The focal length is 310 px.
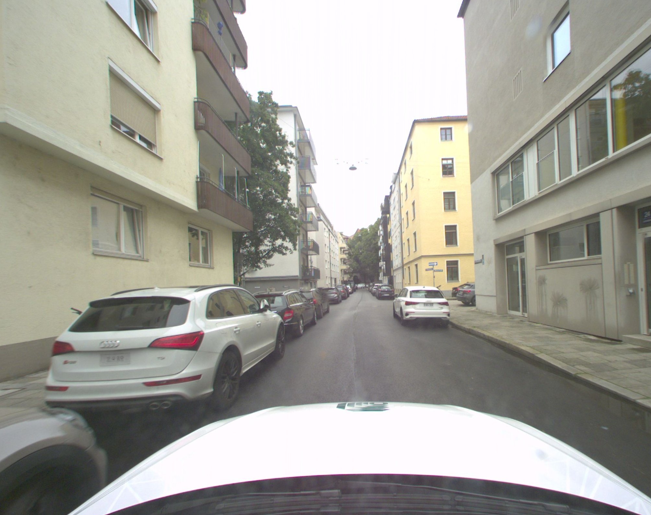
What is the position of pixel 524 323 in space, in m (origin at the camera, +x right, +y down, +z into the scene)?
(6.37, 2.05, 9.22)

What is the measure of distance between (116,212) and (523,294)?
12953 mm

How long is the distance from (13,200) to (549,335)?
37.4 feet

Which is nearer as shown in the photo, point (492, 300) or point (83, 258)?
point (83, 258)

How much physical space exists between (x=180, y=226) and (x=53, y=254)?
465 cm

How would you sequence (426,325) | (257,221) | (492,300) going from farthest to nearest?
(257,221), (492,300), (426,325)

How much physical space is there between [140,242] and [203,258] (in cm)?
406

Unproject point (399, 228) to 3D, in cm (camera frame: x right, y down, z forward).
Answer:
(1083, -408, 4446)

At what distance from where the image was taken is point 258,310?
6.16m

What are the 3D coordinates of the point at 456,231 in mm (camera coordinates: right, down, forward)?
(12525, -2369, 28737)

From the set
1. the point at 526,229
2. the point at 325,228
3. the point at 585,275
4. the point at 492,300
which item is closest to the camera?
the point at 585,275

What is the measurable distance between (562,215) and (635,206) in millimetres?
1955

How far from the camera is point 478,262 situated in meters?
14.4

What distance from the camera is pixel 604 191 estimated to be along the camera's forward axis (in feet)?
21.8

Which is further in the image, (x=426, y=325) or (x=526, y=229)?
(x=426, y=325)

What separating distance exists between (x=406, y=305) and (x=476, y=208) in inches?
272

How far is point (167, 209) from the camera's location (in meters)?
10.7

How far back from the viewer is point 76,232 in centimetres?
738

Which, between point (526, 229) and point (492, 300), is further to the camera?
point (492, 300)

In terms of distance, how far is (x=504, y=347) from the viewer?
23.0ft

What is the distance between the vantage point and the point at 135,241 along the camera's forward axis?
9673mm

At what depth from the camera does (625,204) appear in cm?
607

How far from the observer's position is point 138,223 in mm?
9672
